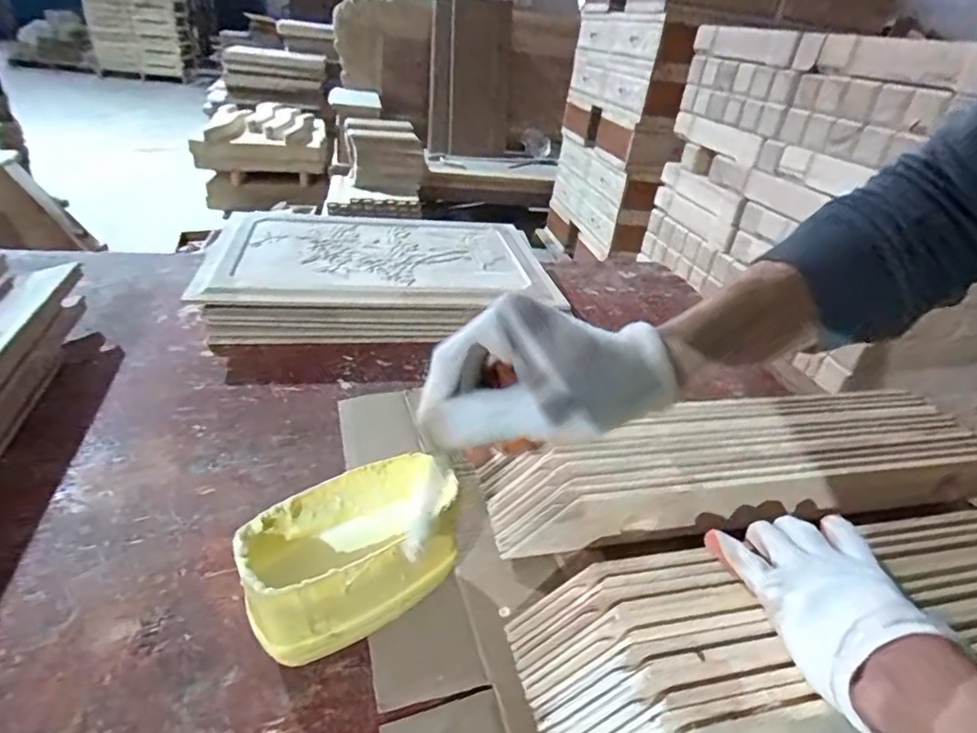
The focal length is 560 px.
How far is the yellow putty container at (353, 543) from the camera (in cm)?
39.7
